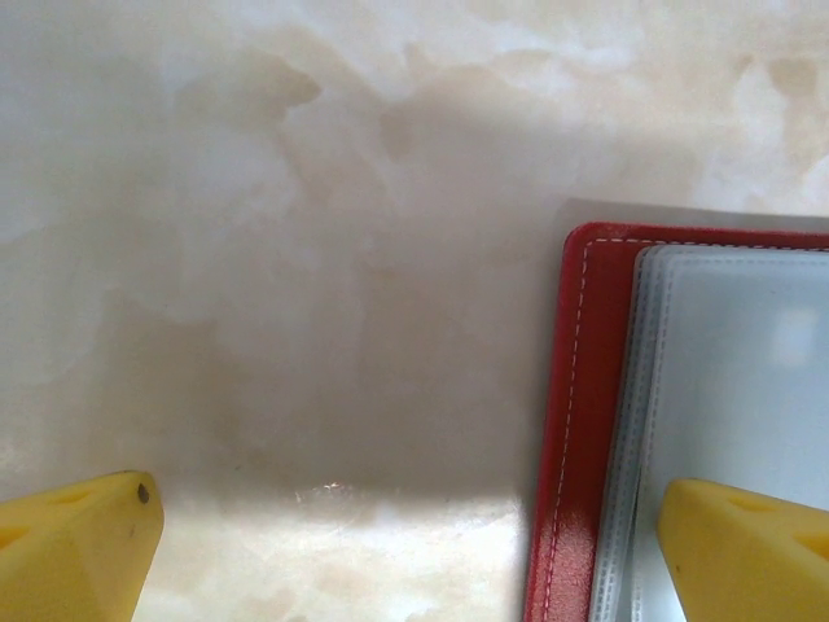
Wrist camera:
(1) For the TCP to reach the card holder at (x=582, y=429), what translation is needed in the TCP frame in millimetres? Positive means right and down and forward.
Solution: 34, -8, 11
